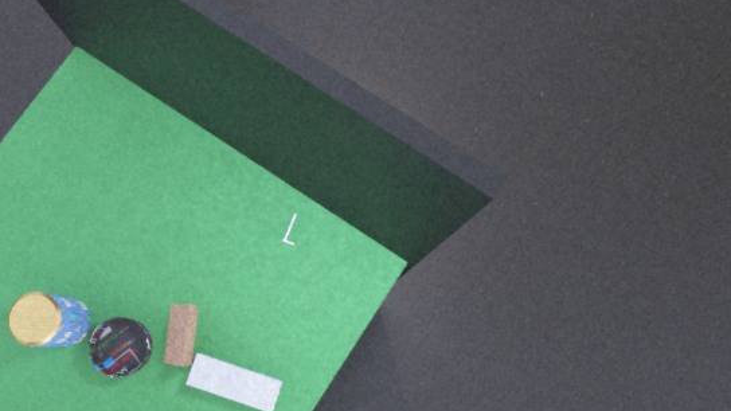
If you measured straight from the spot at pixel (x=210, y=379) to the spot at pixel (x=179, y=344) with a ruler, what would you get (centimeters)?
6.4 centimetres.

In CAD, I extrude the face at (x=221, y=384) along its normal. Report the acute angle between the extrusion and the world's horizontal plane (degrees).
90 deg.

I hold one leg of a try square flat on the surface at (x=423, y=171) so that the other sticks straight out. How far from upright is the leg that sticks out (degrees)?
90 deg.

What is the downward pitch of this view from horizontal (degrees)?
78 deg.

